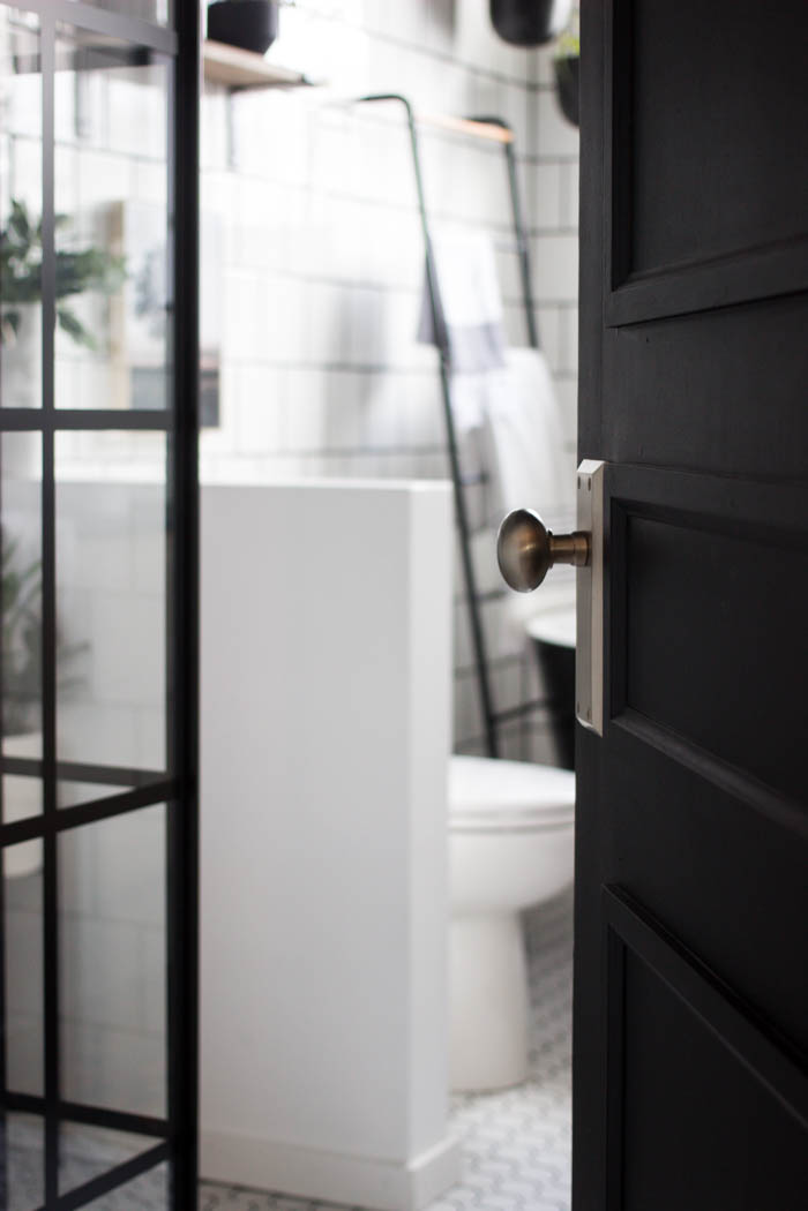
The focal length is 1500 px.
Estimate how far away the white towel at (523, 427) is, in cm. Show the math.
Opposite edges: (520, 348), (554, 529)
Real span: about 37.2 cm
Apparent span = sqrt((554 - 520)^2 + (529 - 348)^2) = 184 px
Depth = focal length * real span / apparent span = 1500 * 37.2 / 184 = 303.3 cm
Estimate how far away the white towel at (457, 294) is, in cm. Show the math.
Opposite edges: (461, 233), (461, 373)
Real span: about 26.6 cm
Apparent span = 373 - 233 = 140 px
Depth = focal length * real span / apparent span = 1500 * 26.6 / 140 = 285.0 cm
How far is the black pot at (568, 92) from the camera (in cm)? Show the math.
Opposite edges: (575, 55), (574, 129)
Real span: about 15.7 cm
Apparent span = sqrt((575 - 574)^2 + (129 - 55)^2) = 74 px
Depth = focal length * real span / apparent span = 1500 * 15.7 / 74 = 318.2 cm
